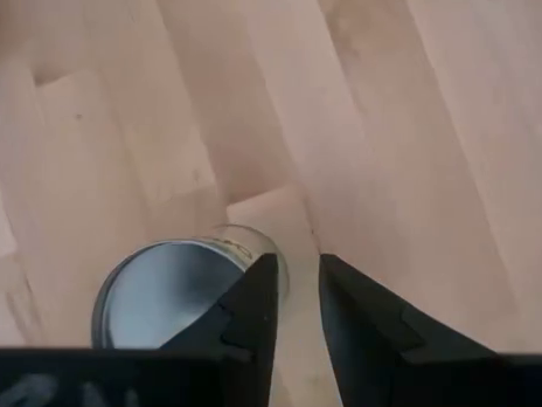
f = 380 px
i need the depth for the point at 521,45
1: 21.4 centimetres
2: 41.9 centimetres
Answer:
1
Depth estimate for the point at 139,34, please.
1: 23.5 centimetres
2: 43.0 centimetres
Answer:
1
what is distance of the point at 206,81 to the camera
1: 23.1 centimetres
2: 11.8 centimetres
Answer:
1
